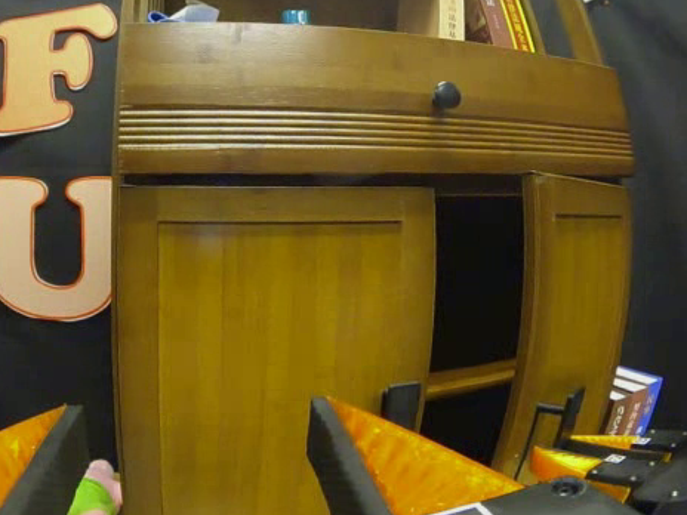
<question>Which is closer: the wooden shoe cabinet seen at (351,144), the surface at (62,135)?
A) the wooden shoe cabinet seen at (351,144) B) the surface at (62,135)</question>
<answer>A</answer>
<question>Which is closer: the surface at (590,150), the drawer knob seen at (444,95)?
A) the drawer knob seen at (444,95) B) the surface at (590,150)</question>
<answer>A</answer>
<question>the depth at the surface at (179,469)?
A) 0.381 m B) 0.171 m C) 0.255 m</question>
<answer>A</answer>
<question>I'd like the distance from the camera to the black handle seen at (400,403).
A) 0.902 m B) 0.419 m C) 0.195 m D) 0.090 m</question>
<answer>B</answer>
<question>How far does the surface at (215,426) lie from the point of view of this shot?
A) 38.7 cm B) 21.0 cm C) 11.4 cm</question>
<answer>A</answer>
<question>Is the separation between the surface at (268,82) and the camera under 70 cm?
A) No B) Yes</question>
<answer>B</answer>
